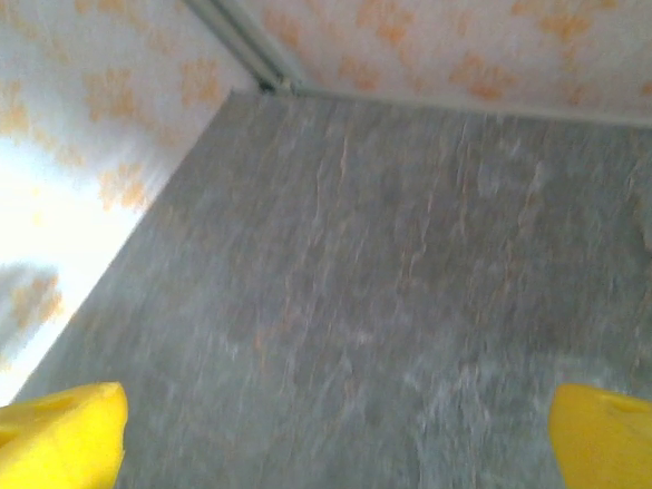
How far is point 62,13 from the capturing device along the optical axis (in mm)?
390

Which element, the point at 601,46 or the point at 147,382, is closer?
the point at 601,46

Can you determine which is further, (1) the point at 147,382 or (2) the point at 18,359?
(2) the point at 18,359

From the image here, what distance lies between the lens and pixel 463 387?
21.0cm

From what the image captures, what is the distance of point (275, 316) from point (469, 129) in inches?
7.12

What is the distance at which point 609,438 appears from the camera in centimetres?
7.3

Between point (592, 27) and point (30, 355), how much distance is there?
56.3 centimetres

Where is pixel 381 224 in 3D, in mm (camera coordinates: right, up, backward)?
(37, 13, -288)

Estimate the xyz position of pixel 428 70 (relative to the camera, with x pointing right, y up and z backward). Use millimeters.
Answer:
(87, 147, -364)

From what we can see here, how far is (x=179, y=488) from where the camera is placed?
0.278 meters

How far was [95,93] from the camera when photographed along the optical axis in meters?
0.425

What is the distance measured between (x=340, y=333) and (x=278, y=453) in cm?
7.7

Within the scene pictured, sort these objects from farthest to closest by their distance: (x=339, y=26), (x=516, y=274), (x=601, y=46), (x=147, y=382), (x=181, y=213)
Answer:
(x=181, y=213) > (x=339, y=26) > (x=147, y=382) > (x=601, y=46) > (x=516, y=274)

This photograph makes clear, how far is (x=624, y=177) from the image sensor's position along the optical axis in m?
0.212

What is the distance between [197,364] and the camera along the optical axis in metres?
0.323

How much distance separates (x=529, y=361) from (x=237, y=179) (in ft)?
0.990

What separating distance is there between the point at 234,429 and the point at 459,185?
0.208 metres

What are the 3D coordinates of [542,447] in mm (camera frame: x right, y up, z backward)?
(91, -85, -180)

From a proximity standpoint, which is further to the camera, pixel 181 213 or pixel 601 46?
pixel 181 213

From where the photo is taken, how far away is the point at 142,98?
0.453 m

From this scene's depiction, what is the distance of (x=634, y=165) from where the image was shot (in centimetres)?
21.2

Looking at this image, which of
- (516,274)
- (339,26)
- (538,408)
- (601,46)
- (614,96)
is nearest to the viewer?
(538,408)

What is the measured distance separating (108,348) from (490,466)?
0.345 metres
